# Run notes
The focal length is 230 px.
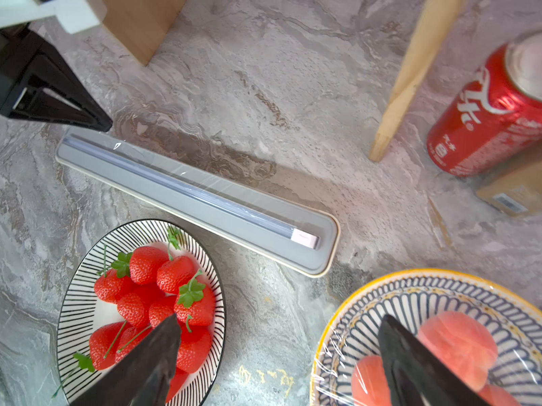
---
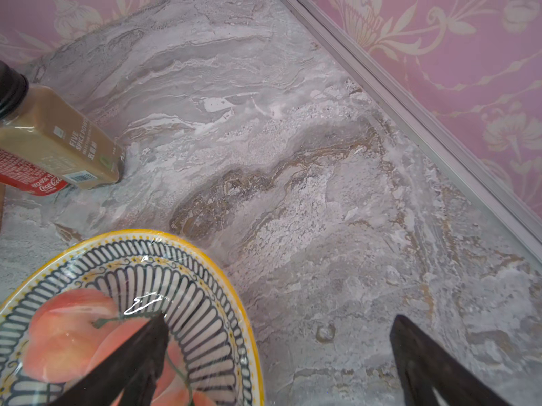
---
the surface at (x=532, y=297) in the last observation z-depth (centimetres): 15.3
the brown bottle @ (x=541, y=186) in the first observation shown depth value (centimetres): 16.3
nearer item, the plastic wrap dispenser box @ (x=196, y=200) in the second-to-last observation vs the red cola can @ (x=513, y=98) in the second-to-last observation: red cola can
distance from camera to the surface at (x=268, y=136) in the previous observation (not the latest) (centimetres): 29.6
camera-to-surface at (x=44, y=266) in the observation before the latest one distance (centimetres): 33.8
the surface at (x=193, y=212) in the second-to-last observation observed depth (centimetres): 22.9
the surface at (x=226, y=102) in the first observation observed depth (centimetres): 32.3
